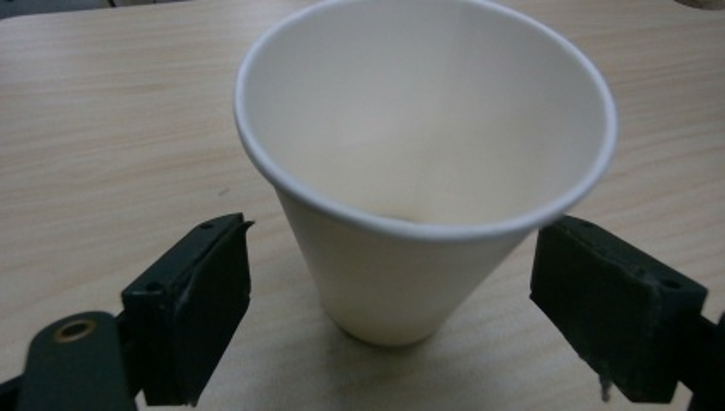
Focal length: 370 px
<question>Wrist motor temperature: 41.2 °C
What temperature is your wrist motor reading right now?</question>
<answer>41.2 °C</answer>
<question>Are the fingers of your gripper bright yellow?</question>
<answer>No, they are black.</answer>
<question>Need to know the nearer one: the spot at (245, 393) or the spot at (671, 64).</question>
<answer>Weighing the spot at (245, 393) against the spot at (671, 64) for camera distance, the nearer is the spot at (245, 393).</answer>
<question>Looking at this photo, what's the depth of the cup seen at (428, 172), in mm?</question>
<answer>Along the camera's viewing axis, the cup seen at (428, 172) is 135 mm out.</answer>
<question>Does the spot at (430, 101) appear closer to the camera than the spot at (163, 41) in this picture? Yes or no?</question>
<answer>Yes.</answer>
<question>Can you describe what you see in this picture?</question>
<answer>A white paper cup stands upright on a light wood-grain table between the two black fingers of my gripper.</answer>
